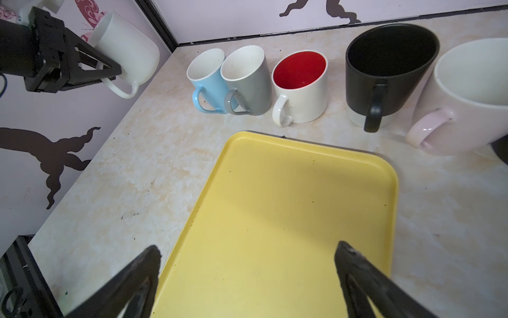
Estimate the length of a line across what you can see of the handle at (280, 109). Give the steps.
Physical size ≈ 4.7 cm
Edges: (277, 98), (285, 126)
Size in pixels = √((285 - 277)² + (126 - 98)²) = 29 px
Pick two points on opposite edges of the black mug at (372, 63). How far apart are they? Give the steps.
Physical size ≈ 9.0 cm
Edges: (348, 47), (412, 91)
Size in pixels = √((412 - 348)² + (91 - 47)²) = 78 px
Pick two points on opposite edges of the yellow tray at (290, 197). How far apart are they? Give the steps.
Physical size ≈ 28.3 cm
Edges: (186, 223), (392, 248)
Size in pixels = √((392 - 186)² + (248 - 223)²) = 208 px
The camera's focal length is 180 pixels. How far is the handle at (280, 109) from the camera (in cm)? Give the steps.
Distance = focal length × physical size / size in pixels = 180 × 4.7 / 29 = 29.2 cm
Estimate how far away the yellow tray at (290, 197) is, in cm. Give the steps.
Distance = focal length × physical size / size in pixels = 180 × 28.3 / 208 = 24.5 cm
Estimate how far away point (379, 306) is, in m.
0.065
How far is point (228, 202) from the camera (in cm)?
29.9
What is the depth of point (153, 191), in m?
0.378
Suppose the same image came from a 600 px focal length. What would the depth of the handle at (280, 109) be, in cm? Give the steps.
Distance = focal length × physical size / size in pixels = 600 × 4.7 / 29 = 97.2 cm
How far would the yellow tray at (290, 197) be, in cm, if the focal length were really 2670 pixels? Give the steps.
Distance = focal length × physical size / size in pixels = 2670 × 28.3 / 208 = 363.3 cm
